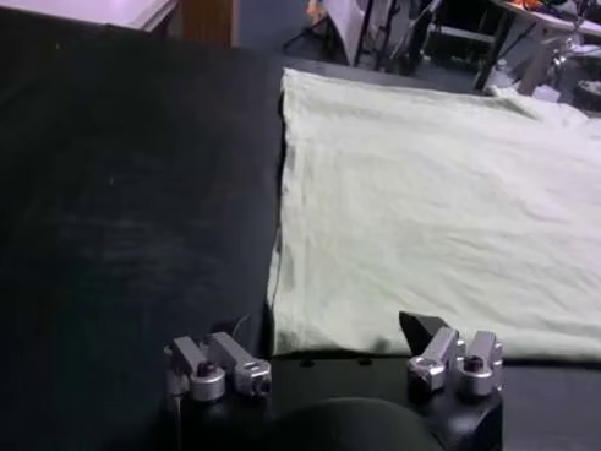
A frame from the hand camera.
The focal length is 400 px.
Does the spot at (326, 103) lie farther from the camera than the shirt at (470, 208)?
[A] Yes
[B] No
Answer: A
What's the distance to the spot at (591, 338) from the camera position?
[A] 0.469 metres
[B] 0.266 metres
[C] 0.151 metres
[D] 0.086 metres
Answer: B
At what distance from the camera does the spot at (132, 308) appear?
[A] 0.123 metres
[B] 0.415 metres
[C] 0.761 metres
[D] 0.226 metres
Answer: D
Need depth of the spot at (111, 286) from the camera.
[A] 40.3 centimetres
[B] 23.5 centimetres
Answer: B
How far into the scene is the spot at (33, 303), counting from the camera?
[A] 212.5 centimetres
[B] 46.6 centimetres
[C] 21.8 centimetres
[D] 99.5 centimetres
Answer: C
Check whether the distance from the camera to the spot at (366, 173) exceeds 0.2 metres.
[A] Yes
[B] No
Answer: A
